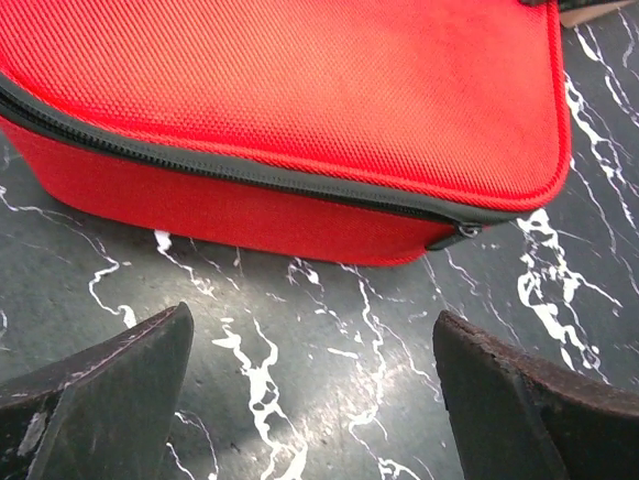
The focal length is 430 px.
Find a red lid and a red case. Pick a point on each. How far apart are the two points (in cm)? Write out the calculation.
Red lid: at (434, 98), depth ≈ 16.3 cm
Red case: at (361, 131), depth ≈ 14.9 cm
Gap across the image ≈ 3.4 cm
Depth gap = 16.3 - 14.9 = 1.4 cm
Straight-line distance = √(gap across the image² + depth gap²) = √(3.4² + 1.4²) = 3.7 cm
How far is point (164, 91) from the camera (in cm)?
13.4
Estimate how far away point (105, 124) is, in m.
0.128
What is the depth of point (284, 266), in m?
0.237
